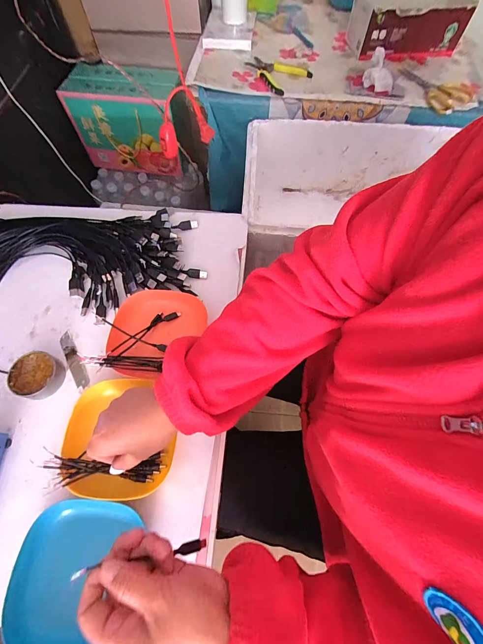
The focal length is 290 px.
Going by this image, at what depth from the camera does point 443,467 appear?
0.187 metres

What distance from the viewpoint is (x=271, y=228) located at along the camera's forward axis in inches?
22.03

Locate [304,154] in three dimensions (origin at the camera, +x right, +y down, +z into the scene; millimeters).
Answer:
(164, -434, 759)

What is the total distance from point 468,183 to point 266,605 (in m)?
0.330

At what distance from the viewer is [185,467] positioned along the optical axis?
1.246 feet

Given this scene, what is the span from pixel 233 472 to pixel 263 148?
2.435ft

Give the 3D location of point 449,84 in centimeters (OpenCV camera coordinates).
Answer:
(49.4, -56.5, 69.6)

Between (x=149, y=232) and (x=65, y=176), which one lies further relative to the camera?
(x=65, y=176)

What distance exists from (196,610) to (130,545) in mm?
78

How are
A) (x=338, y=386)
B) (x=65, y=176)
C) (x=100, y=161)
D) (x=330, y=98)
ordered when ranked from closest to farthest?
(x=338, y=386)
(x=330, y=98)
(x=65, y=176)
(x=100, y=161)

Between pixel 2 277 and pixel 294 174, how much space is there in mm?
714

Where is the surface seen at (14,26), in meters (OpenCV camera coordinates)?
(-0.536, -0.699, 0.691)

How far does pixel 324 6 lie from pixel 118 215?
91.4cm

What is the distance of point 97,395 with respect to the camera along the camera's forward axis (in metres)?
0.400

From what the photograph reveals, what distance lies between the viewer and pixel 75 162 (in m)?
0.922

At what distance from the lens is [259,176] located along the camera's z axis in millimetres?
820

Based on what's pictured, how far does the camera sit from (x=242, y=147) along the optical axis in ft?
2.634

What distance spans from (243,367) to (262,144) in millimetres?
653

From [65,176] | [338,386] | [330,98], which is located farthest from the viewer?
[65,176]

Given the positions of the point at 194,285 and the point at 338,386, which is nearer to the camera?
the point at 338,386

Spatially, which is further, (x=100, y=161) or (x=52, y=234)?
(x=100, y=161)

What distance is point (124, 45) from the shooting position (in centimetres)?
81.6

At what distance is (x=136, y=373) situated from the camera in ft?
1.326
